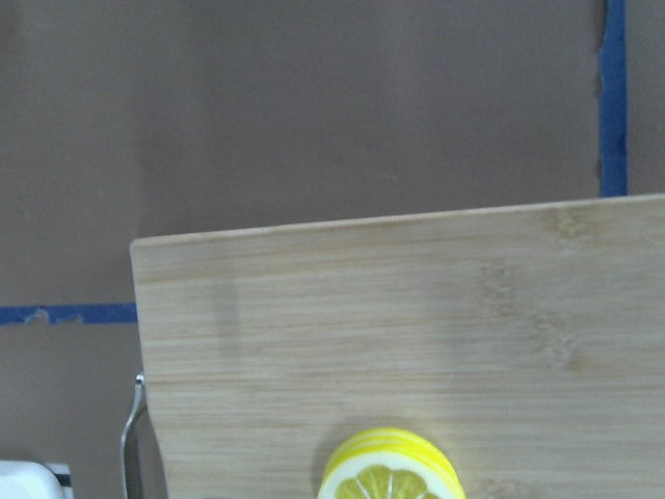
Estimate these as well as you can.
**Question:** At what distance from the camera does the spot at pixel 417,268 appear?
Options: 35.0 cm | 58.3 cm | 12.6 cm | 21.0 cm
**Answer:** 21.0 cm

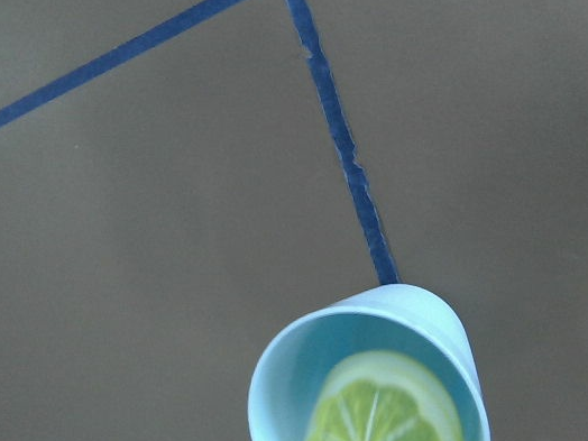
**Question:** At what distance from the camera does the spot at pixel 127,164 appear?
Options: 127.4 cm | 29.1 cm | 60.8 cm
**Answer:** 29.1 cm

